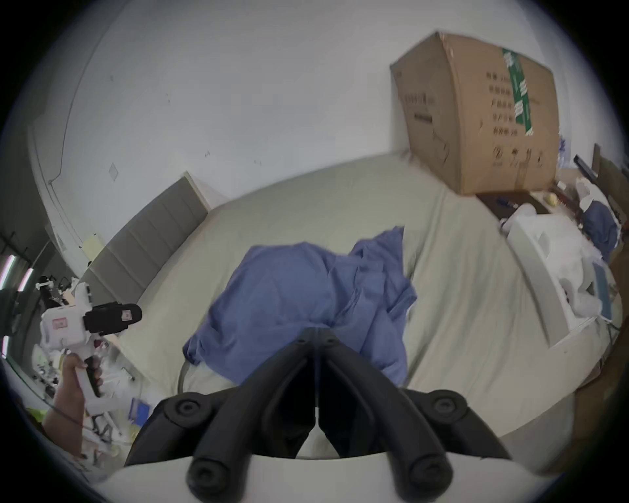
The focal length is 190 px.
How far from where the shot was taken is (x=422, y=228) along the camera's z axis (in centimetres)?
43.2

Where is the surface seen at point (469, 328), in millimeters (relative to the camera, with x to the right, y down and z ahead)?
(257, 128, 221)

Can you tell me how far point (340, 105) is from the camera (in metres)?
0.723

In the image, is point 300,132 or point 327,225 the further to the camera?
point 300,132

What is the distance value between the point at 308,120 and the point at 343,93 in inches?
8.88

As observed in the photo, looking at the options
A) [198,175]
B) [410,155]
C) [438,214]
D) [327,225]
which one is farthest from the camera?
[198,175]

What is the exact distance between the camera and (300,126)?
0.810 meters

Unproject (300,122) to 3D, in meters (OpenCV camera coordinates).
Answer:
(-0.071, -0.655, 0.795)

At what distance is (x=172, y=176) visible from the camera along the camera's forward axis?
982 millimetres

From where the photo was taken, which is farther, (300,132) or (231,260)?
(300,132)

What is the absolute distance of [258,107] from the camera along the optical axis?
73.1 cm

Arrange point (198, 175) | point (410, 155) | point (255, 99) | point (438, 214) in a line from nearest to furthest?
1. point (438, 214)
2. point (255, 99)
3. point (410, 155)
4. point (198, 175)

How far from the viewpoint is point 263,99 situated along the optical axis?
2.302ft

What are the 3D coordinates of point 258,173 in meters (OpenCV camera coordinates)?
(-0.325, -0.461, 1.004)

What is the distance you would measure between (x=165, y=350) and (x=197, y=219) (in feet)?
3.101

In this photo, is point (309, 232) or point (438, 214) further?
point (309, 232)

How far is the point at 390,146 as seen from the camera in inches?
33.56

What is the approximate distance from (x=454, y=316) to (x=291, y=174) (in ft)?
3.310

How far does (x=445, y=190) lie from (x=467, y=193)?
86 millimetres

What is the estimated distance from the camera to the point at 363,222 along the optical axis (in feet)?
1.781

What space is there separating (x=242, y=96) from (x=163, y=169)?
76.6 cm

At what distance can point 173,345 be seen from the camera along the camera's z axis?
1.371ft

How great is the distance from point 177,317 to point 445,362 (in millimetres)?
750
